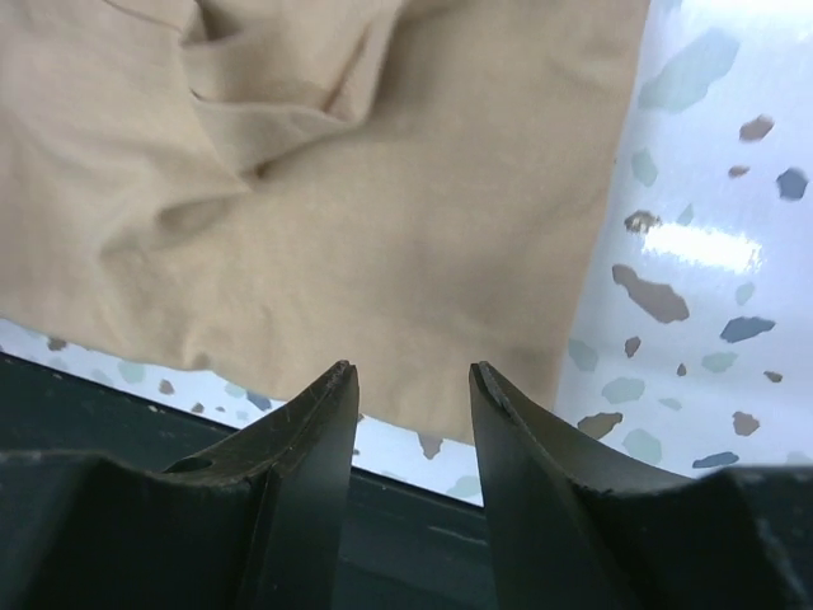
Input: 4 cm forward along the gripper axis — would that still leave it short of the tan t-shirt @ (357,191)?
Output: Yep.
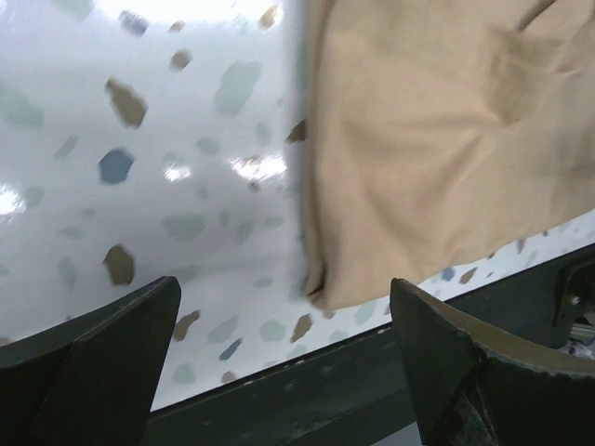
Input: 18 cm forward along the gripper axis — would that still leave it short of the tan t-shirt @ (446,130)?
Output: Nope.
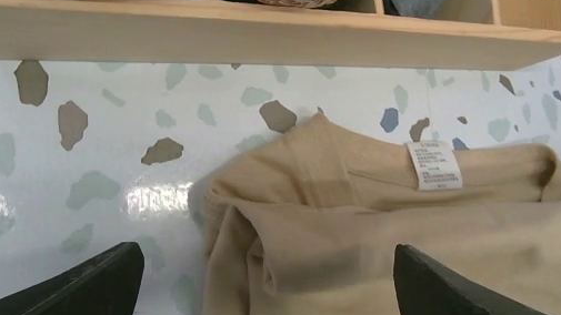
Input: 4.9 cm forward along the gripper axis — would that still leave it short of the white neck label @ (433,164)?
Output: Yep.
